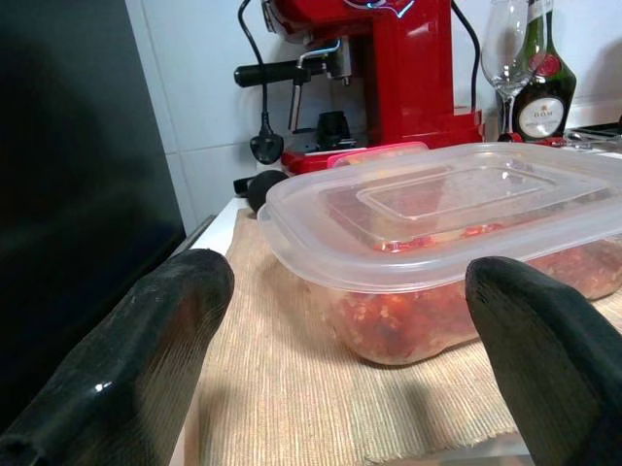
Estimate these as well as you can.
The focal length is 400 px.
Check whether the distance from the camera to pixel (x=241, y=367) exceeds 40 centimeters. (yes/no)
No.
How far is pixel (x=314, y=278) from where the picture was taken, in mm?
133
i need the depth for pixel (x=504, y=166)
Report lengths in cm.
24.8
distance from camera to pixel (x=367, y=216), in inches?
7.2
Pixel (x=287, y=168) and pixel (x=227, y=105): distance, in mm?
202
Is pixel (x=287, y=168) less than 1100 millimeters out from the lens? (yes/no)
Yes.
